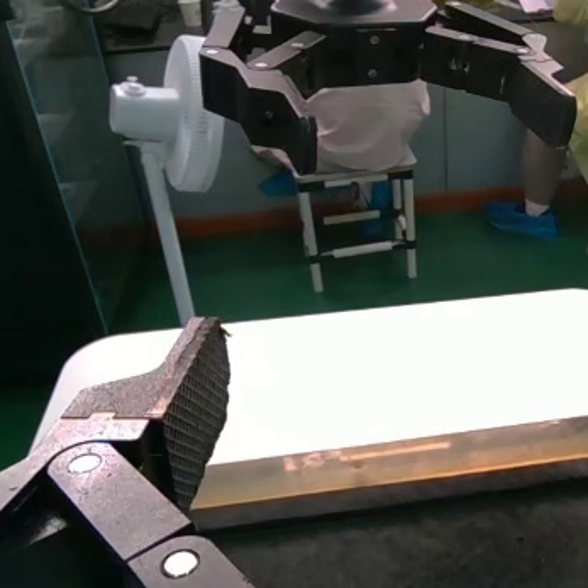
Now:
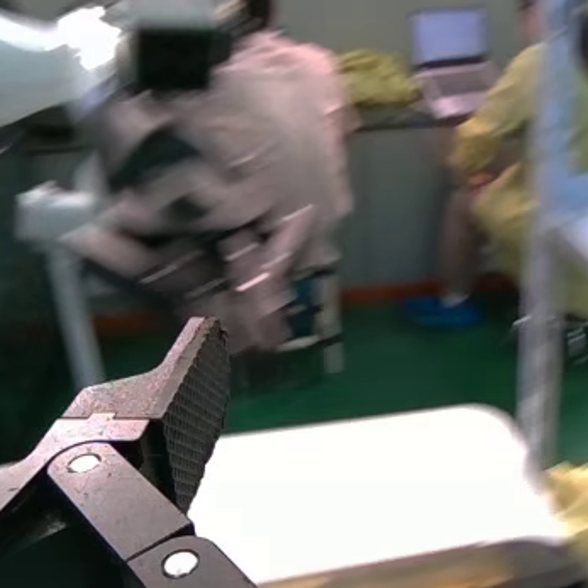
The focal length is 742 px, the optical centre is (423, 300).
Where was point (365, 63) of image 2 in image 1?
out of view
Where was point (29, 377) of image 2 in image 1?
[117, 276]
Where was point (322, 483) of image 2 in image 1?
[436, 356]
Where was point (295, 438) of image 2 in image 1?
[405, 313]
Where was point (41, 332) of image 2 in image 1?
[128, 234]
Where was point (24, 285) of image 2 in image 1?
[111, 186]
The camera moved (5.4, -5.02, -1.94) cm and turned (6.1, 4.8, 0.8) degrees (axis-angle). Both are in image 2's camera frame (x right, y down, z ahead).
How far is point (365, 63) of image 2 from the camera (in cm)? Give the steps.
Same point in image 1: out of view, so can't triangulate
Depth by eye ≈ 287.9 cm
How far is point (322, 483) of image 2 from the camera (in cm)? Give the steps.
Same point in image 1: (436, 356)
Lens distortion: small
With the camera's turn undone = (436, 356) rotated by (-6.1, -4.8, -0.8) degrees = (375, 437)
Shift in x = 375 - 322 = 53 px
Pixels from centre = 375 - 423 = -48 px
Depth = (focal length × move right - pixels from centre × move ahead) / shift = (742 × 5.4 - (-48) × (-1.94)) / 53 = (4006.8 - 93.12) / 53 = 3913.68 / 53 = 73.8 cm
